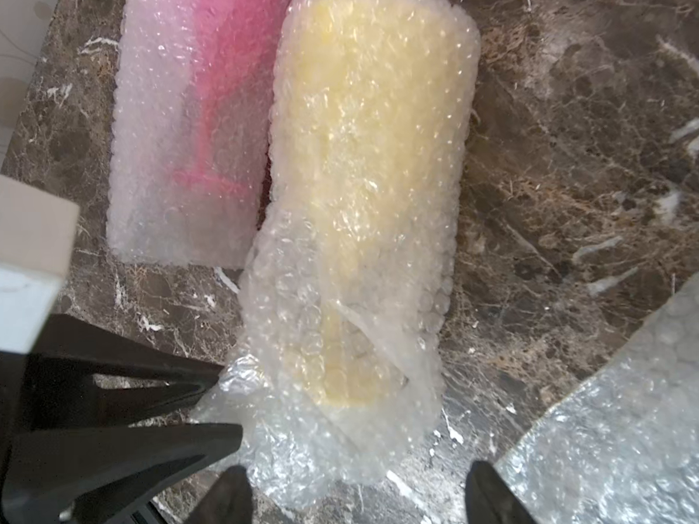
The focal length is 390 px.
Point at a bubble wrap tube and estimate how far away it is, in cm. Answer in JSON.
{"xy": [329, 388], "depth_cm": 17.3}
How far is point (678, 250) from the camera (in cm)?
18.3
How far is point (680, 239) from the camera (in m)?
0.18
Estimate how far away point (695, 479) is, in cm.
16.9
